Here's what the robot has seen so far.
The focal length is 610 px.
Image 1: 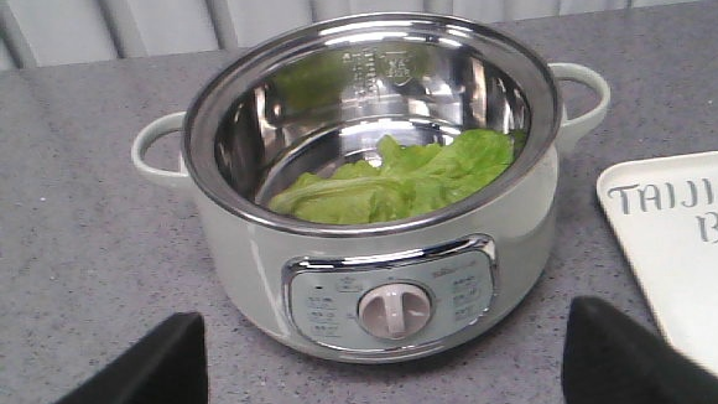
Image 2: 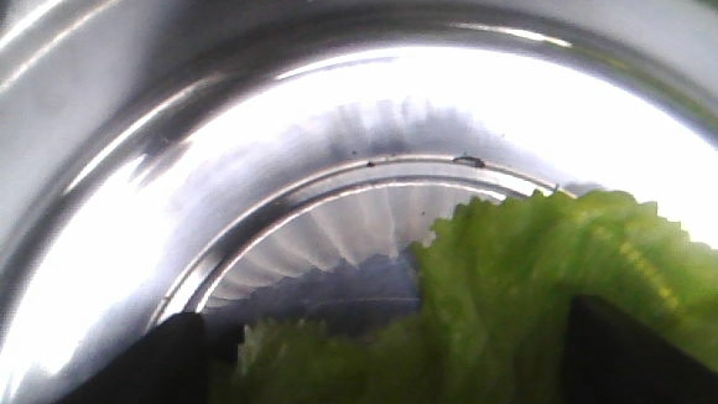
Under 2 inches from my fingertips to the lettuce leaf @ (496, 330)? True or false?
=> true
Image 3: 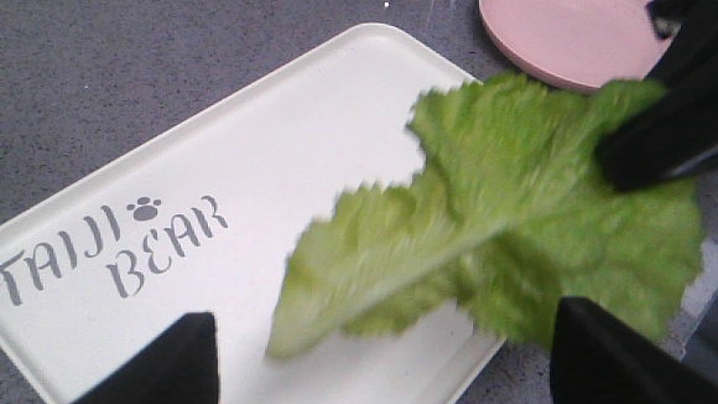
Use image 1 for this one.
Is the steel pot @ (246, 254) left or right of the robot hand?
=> Easy: left.
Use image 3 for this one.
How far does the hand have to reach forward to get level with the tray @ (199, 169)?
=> Close to 12.1 inches.
